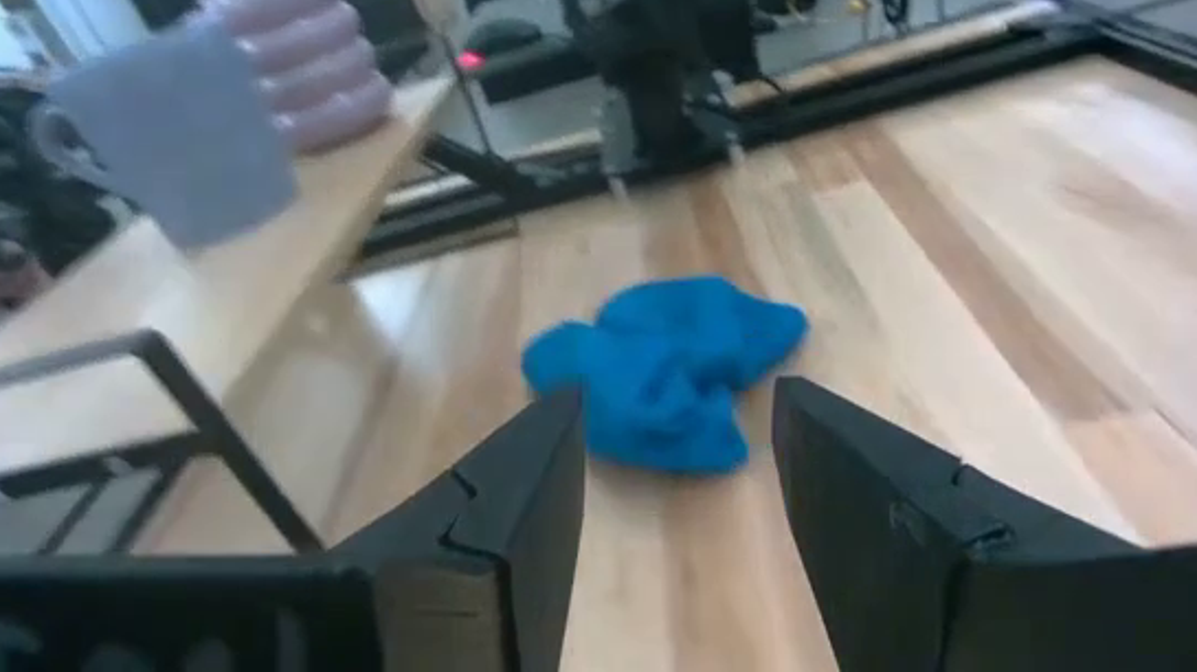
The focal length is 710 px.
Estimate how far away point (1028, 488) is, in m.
0.282
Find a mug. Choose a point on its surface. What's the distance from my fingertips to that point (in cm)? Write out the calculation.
Where the fingertips would meet: pixel (679, 401), depth ≈ 10.9 cm
Mug: pixel (152, 124), depth ≈ 33.3 cm
Ahead = object depth - fingertip depth = 33.3 - 10.9 = 22.4 cm
Right of the fingertips ≈ -22.7 cm
Down from the fingertips ≈ -9.2 cm
Total distance = √(ahead² + right² + down²) = √(22.4² + (-22.7)² + (-9.2)²) = 33.2 cm
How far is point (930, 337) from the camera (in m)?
0.372
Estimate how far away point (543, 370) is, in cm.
40.5
